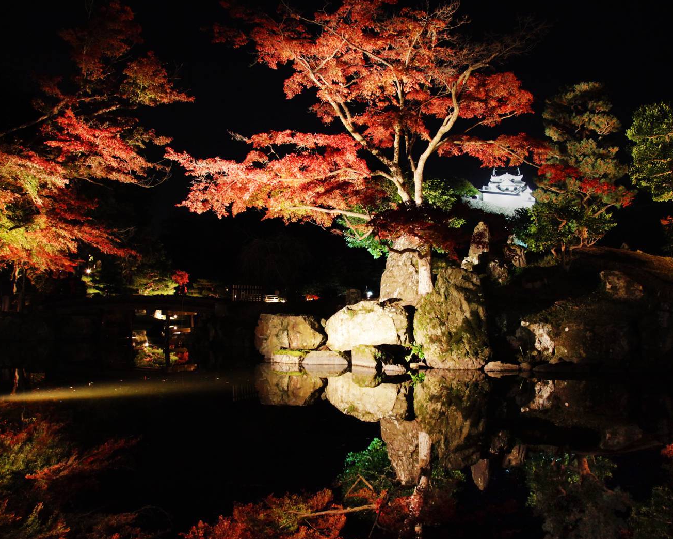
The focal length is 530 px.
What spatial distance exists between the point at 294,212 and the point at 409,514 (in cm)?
1248

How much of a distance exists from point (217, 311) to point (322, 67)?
1571cm

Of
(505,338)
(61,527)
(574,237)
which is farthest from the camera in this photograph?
(574,237)

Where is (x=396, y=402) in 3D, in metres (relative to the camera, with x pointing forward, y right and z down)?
(10.17, 1.19, 2.62)

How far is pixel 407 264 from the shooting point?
1762cm

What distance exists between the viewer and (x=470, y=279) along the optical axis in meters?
16.3

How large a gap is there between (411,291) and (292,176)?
5521 millimetres

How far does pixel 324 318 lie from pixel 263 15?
12014 millimetres

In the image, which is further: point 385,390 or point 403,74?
point 403,74

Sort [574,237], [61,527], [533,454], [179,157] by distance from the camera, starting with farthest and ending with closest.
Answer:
[574,237], [179,157], [533,454], [61,527]

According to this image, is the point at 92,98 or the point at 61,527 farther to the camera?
the point at 92,98

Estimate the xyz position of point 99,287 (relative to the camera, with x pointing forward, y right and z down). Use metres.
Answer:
(28.86, -12.83, 1.00)

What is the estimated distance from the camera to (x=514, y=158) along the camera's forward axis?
15.3 m

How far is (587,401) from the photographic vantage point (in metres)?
10.4

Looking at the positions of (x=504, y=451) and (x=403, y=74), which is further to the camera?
(x=403, y=74)

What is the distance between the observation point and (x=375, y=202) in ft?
51.2

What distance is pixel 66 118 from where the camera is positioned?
12021 mm

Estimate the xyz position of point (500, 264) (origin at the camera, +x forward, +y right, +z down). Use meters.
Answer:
(20.81, 6.56, -0.20)

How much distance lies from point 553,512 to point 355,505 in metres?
1.81

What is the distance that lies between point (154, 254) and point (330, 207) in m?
16.1

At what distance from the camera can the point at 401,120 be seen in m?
14.7

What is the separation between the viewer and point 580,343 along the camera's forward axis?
15.0 meters

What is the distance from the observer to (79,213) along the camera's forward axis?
14.1 meters
